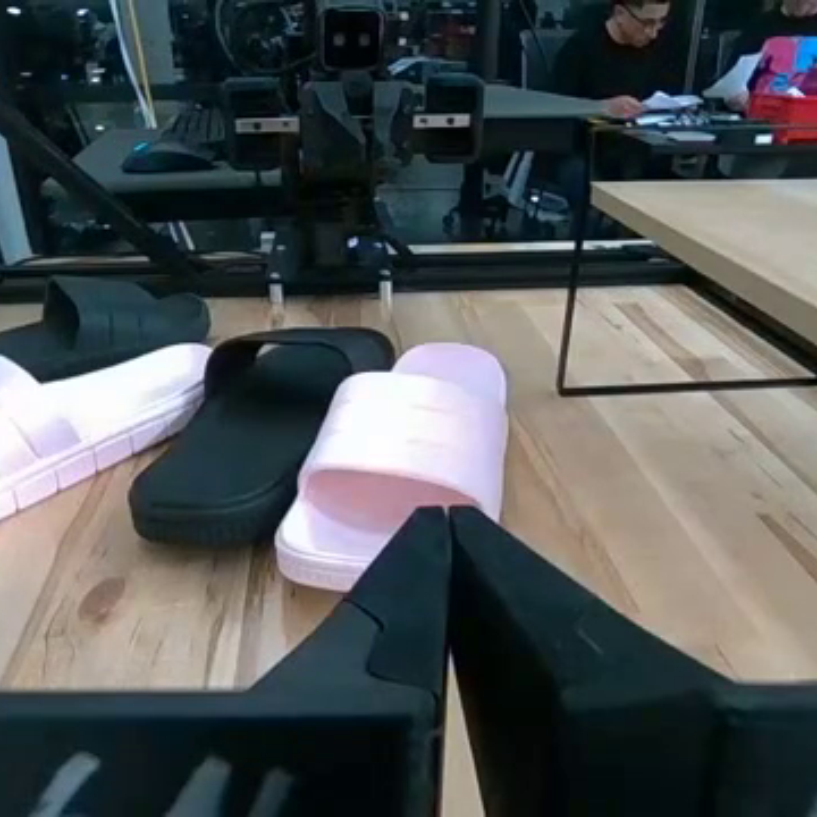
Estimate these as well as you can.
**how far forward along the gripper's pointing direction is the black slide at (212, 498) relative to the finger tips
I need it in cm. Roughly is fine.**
22 centimeters along the approach axis.

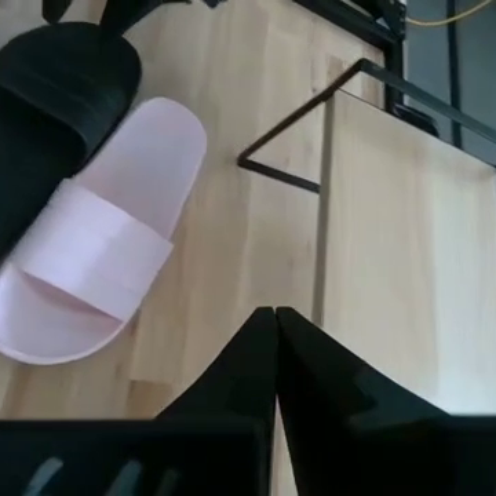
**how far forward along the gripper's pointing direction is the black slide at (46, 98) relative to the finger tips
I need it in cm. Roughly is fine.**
25 centimeters along the approach axis.

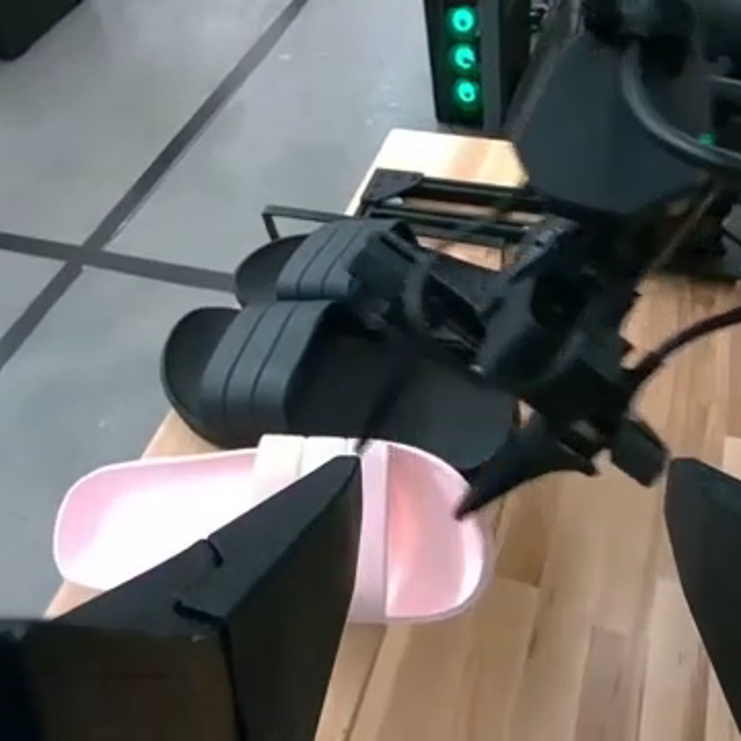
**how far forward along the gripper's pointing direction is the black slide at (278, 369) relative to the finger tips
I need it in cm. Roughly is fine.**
30 centimeters along the approach axis.

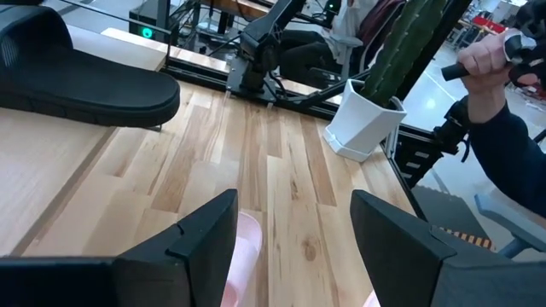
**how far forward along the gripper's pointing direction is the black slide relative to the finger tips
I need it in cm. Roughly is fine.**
16 centimeters along the approach axis.

